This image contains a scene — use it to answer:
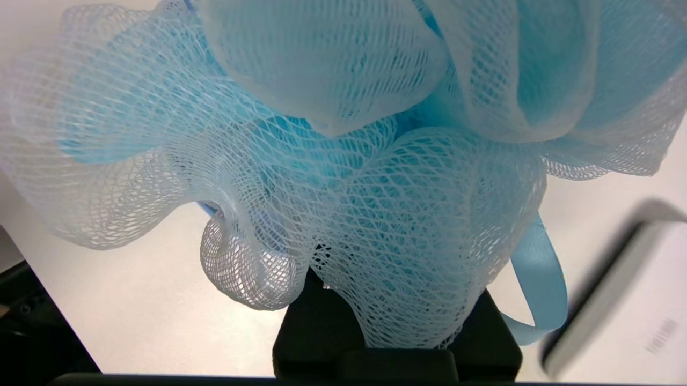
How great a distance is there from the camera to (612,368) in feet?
0.69

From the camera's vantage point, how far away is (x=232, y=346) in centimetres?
22.7

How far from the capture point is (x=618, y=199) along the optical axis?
230mm

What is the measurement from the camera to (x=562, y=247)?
23.1cm

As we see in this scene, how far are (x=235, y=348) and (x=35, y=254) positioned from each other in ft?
0.46

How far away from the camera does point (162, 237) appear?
0.22 metres

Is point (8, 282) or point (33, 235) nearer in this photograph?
point (33, 235)

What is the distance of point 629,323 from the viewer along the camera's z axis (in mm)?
205

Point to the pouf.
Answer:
(343, 161)

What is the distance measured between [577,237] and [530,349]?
0.269 feet

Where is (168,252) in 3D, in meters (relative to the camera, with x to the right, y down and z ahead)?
(-0.113, 0.036, 0.221)

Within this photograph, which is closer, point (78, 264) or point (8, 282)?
point (78, 264)

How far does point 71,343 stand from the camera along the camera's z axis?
34.2 cm

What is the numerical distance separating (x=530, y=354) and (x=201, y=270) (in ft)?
0.74

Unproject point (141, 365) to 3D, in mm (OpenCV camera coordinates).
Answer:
(-134, 111, 225)

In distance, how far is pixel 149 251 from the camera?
221 mm

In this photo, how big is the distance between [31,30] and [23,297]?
26.2cm
